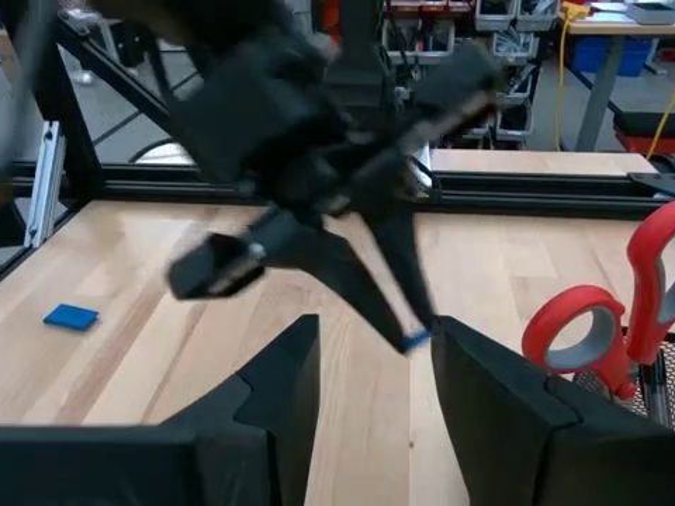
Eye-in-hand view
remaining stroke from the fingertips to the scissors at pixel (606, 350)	6 cm
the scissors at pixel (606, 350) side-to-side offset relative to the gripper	Right: 10 cm
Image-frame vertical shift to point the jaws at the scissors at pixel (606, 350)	Down
